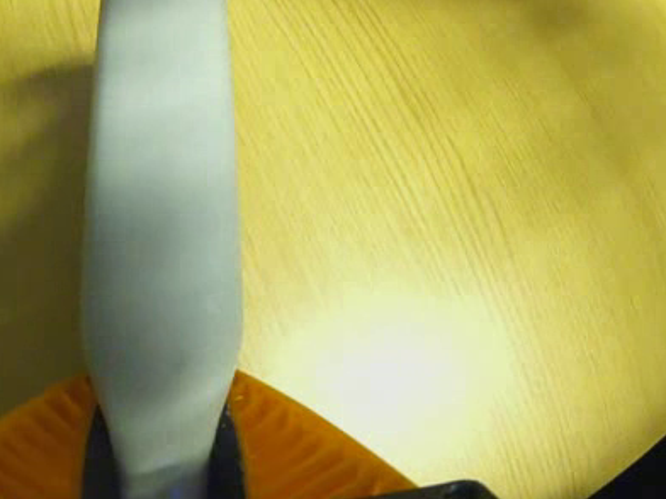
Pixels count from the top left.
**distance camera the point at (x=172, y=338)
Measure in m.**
~0.104 m

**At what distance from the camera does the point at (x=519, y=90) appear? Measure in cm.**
~23.2 cm

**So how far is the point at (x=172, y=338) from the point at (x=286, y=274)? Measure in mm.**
~83 mm

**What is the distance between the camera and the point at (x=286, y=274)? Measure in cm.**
~18.5 cm

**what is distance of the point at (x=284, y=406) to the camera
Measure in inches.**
~5.1 in

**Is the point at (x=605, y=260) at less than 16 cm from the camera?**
no

